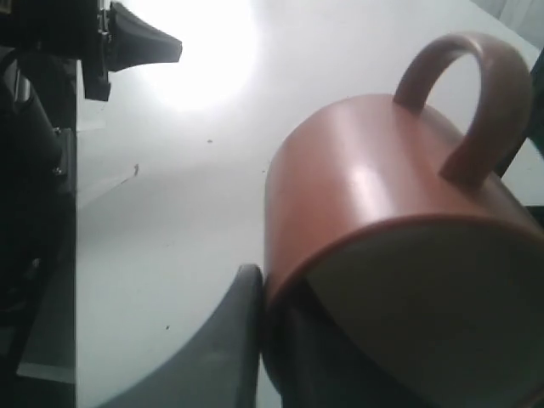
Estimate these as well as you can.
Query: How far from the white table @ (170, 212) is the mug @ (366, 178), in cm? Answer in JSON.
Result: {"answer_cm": 37.8}
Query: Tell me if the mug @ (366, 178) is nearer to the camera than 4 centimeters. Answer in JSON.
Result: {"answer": false}
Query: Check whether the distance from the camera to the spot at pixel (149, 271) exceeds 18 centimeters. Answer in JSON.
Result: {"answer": true}
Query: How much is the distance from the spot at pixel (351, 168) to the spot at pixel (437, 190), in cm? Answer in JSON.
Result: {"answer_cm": 2.1}
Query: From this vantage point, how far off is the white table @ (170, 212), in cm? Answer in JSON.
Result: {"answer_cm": 45.2}
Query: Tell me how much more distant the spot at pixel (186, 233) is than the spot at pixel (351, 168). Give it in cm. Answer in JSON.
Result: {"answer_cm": 33.3}
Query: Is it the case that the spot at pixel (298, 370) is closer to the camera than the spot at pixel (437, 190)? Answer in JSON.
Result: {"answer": true}
